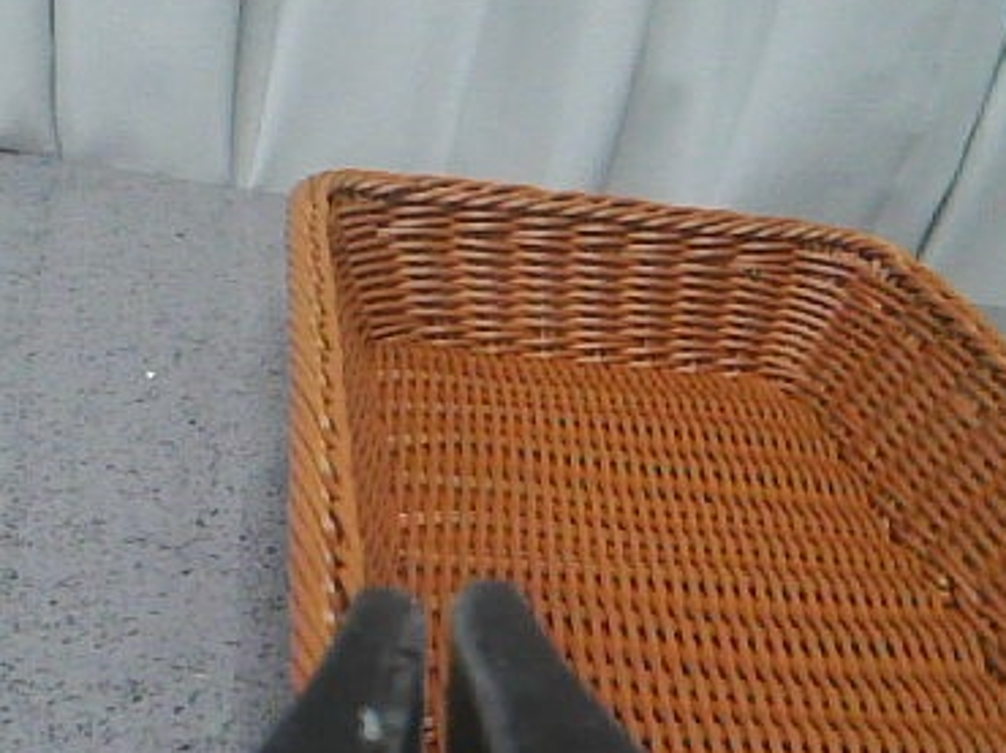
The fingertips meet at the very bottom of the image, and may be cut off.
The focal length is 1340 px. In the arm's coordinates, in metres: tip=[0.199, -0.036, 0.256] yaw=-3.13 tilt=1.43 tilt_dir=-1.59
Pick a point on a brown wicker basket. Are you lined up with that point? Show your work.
Brown wicker basket: at (871, 588)
Going straight down, the gripper lands: below the image
Error right in the image ≈ 0.168 m
Error up in the image ≈ 0.236 m
Image right, in the arm's axes = (cos(yaw), sin(yaw)) = (cos(-3.13), sin(-3.13)) = (-1.000, -0.012)
Image up, in the arm's axes = (-sin(yaw), cos(yaw)) = (0.012, -1.000)
Move = error right · image right + error up · image up = 0.168 · (-1.000, -0.012) + 0.236 · (0.012, -1.000) = (-0.165, -0.238) m
New position = tip + move = (0.199, -0.036) + (-0.165, -0.238) = (0.034, -0.274) m
Length of the move = √((-0.165)² + (-0.238)²) = 0.290 m
Lined up (within 0.02 m)? 0.290 ≥ 0.02, so no
